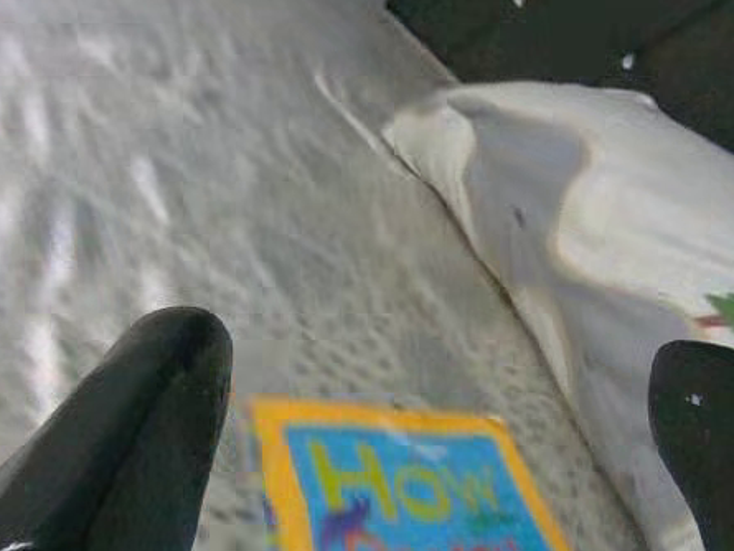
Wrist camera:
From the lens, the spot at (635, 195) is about 48.9 cm away.
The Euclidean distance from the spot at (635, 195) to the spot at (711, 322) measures 12.6 cm.
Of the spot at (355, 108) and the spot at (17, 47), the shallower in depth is the spot at (17, 47).
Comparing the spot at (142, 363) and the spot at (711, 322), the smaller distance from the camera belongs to the spot at (142, 363).
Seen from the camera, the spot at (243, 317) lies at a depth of 41.0 cm.
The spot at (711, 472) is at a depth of 8.3 cm.
